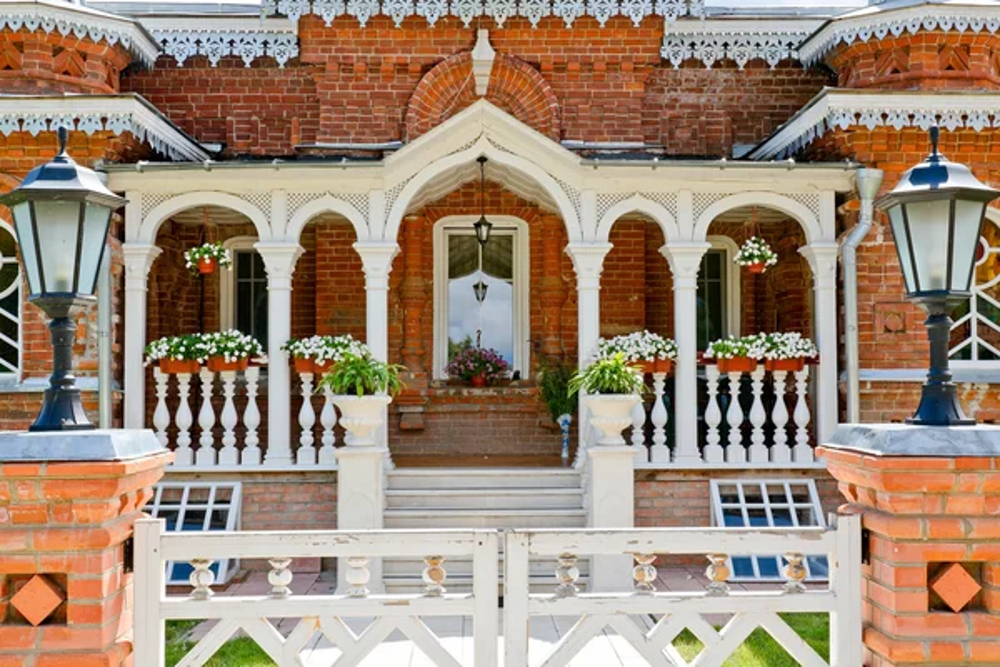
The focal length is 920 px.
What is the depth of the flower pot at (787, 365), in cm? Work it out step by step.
Endpoints: (764, 365), (805, 364)
Actual span ≈ 39.1 cm
Apparent span = sqrt((805 - 764)^2 + (365 - 364)^2) = 41 px
Depth = focal length * actual span / apparent span = 920 * 39.1 / 41 = 877.4 cm
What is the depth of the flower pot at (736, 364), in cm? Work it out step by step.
Endpoints: (716, 365), (757, 364)
Actual span ≈ 39.1 cm
Apparent span = sqrt((757 - 716)^2 + (365 - 364)^2) = 41 px
Depth = focal length * actual span / apparent span = 920 * 39.1 / 41 = 877.4 cm
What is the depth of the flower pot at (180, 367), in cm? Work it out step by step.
Endpoints: (158, 365), (201, 367)
Actual span ≈ 40.3 cm
Apparent span = sqrt((201 - 158)^2 + (367 - 365)^2) = 43 px
Depth = focal length * actual span / apparent span = 920 * 40.3 / 43 = 862.2 cm
